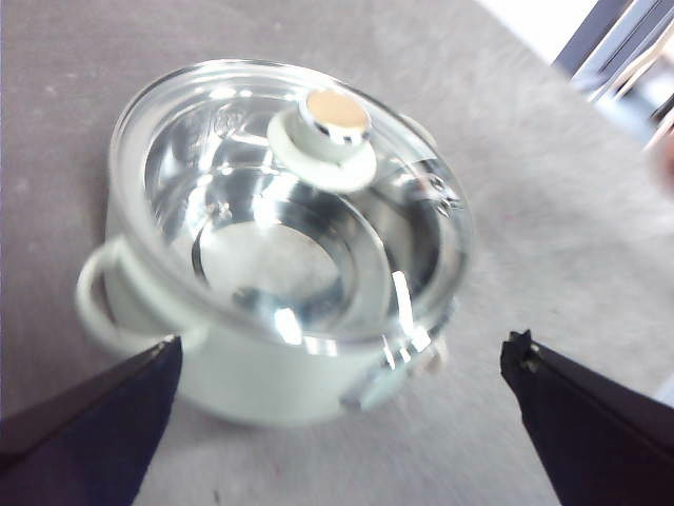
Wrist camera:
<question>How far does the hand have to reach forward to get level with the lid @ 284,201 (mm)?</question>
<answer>Around 302 millimetres forward.</answer>
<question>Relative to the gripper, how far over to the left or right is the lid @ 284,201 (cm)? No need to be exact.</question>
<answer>Just about 5 centimetres to the left.</answer>
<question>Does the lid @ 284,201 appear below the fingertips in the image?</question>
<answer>No.</answer>
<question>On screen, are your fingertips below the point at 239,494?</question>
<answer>No.</answer>
